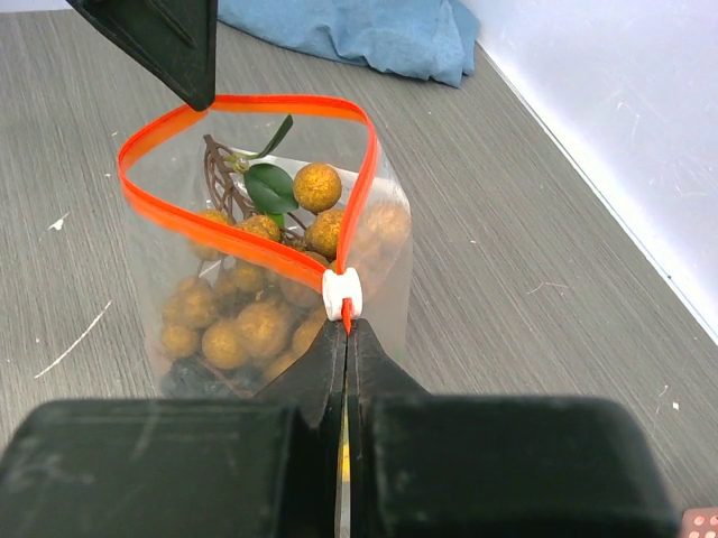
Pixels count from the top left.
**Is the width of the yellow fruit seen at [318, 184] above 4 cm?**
No.

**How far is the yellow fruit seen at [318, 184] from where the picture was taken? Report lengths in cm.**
From where the picture was taken, the yellow fruit seen at [318, 184] is about 23.8 cm away.

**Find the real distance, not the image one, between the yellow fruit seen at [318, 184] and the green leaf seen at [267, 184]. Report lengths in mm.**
A string stretched from the yellow fruit seen at [318, 184] to the green leaf seen at [267, 184] would measure 34 mm.

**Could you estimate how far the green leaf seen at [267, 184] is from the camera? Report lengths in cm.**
Seen from the camera, the green leaf seen at [267, 184] lies at a depth of 25.4 cm.

